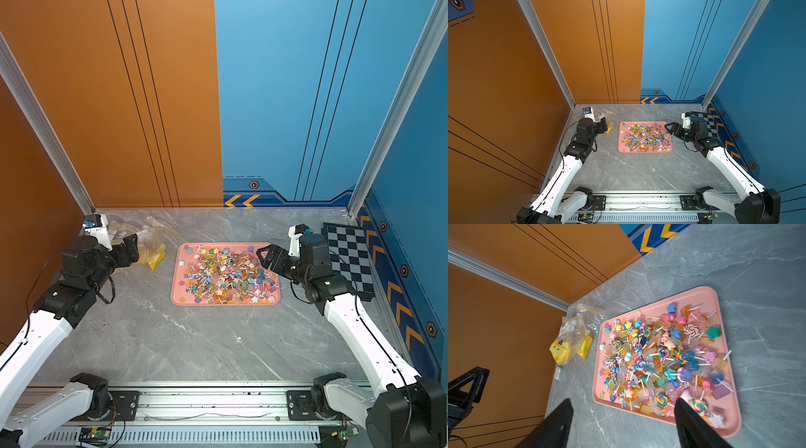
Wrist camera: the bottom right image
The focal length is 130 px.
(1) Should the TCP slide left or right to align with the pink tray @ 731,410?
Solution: Right, I think.
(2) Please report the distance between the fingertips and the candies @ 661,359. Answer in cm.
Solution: Approximately 19.8 cm.
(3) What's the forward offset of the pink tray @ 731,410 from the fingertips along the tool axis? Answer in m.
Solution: 0.070 m.
